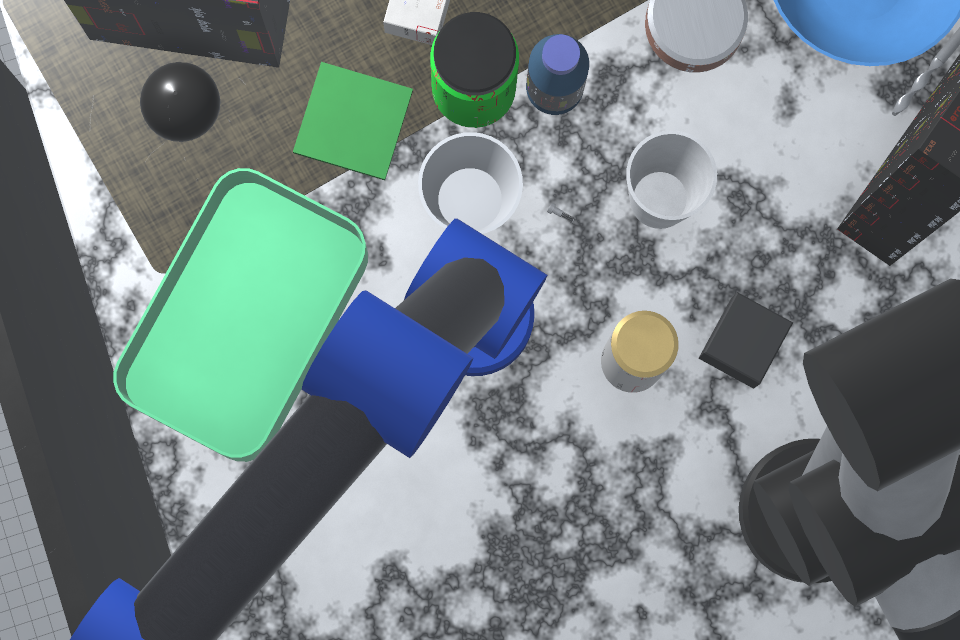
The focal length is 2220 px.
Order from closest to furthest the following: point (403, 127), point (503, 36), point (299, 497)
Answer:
point (299, 497), point (503, 36), point (403, 127)

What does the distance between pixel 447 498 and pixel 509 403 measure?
3.74 inches

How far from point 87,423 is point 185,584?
0.57 metres

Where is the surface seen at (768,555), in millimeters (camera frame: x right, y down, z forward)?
(236, 193, 1820)

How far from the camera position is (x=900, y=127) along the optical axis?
6.238 ft

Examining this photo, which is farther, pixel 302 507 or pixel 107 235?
pixel 107 235

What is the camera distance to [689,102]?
190.2 cm

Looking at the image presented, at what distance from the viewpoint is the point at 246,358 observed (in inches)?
73.44

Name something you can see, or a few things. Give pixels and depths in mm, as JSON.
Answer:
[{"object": "can", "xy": [639, 351], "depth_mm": 1740}]

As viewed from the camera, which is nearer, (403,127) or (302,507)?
(302,507)

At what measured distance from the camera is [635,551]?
1.85 meters

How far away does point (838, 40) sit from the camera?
1.90 m

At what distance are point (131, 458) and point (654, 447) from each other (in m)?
0.60

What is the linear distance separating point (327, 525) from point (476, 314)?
361mm

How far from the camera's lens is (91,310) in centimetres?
226.8

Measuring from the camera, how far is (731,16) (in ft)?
6.15

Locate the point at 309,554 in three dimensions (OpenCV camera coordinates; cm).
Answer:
(-14.2, 19.5, 185.1)

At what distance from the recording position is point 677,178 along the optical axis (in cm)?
189.0
